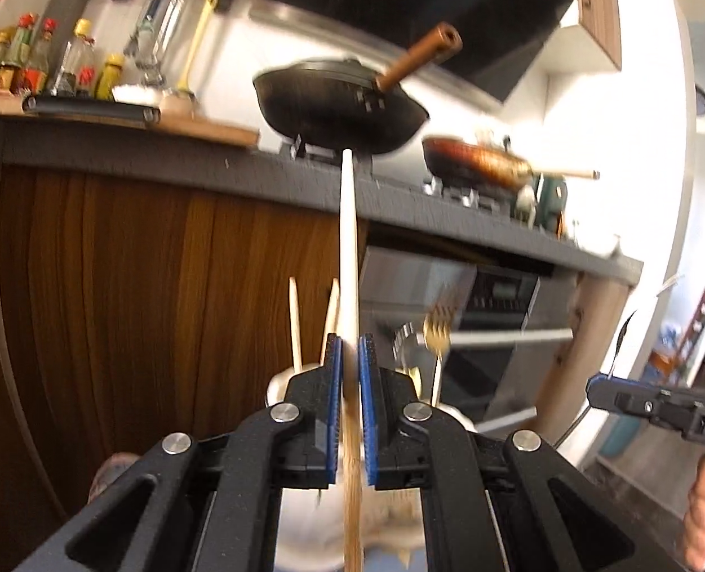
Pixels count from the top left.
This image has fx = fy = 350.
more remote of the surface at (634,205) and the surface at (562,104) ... The surface at (562,104).
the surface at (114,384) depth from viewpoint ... 35.7 centimeters.
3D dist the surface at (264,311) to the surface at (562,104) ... 145.6 centimeters.
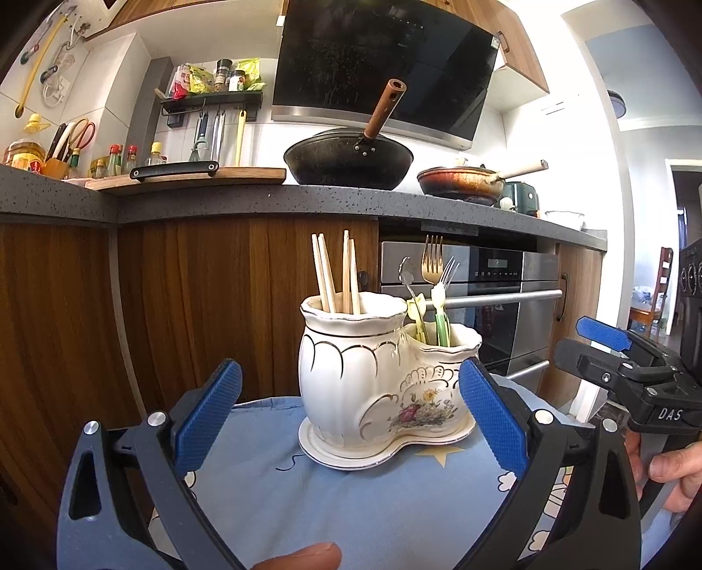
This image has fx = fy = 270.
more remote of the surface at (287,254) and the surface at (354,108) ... The surface at (354,108).
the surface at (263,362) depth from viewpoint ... 43.7 centimeters.
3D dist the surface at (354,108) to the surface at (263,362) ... 94.1 centimeters.
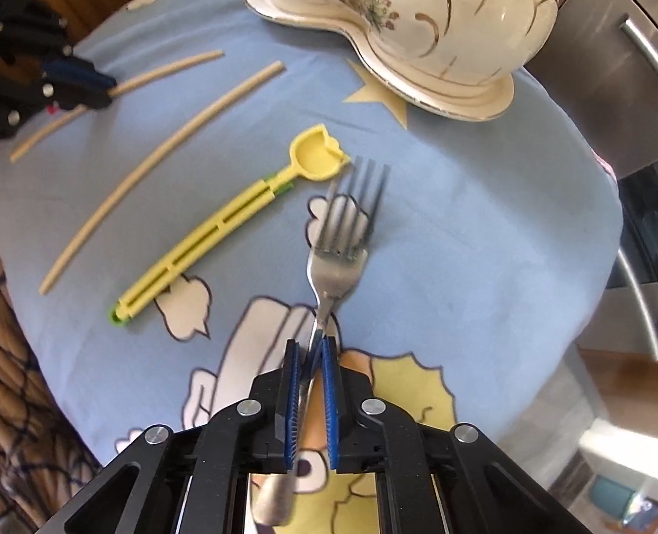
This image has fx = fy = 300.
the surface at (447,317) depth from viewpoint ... 13.3 centimeters.
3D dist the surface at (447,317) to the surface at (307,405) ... 7.6 centimeters.
